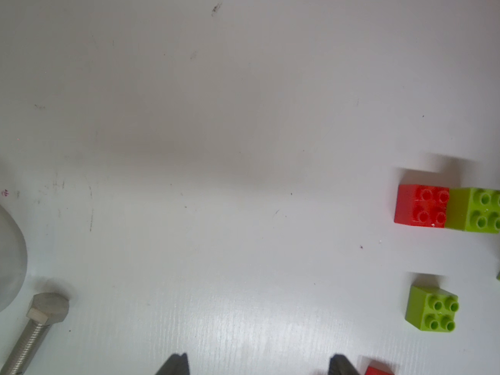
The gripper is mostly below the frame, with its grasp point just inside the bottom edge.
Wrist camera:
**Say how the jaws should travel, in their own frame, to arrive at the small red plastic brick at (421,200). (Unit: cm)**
right by 13.3cm, up by 0.9cm and forward by 13.2cm

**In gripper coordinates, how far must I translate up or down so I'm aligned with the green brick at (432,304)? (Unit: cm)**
down by 6.8cm

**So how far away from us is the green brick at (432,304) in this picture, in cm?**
21.8cm

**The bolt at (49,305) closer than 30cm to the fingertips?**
yes

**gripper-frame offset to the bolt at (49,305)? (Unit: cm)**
left by 14.6cm, down by 4.0cm and forward by 7.2cm

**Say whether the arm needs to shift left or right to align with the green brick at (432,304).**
right

